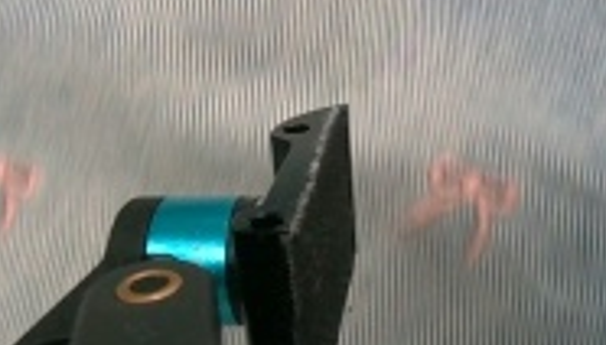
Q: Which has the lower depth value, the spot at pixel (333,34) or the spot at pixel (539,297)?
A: spot at pixel (539,297)
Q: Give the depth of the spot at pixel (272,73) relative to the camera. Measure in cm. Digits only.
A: 15.0
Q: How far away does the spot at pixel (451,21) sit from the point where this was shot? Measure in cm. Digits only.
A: 14.4
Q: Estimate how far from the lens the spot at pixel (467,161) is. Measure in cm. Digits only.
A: 13.1
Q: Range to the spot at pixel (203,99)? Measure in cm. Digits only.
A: 15.1
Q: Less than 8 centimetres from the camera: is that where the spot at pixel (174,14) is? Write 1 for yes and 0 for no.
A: 0
